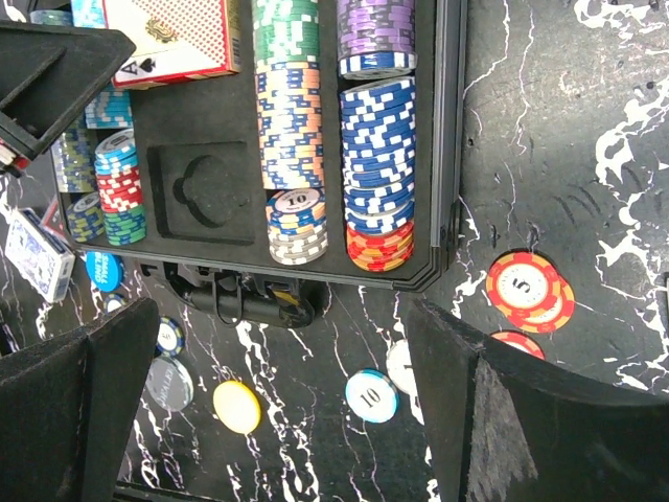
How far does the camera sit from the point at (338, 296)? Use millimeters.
337 mm
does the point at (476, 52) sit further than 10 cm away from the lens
yep
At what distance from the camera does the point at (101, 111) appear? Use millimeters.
308 mm
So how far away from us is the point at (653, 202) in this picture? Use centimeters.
24.2 cm
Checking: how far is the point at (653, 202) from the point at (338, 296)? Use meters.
0.196 m
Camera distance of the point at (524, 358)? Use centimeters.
9.5 cm
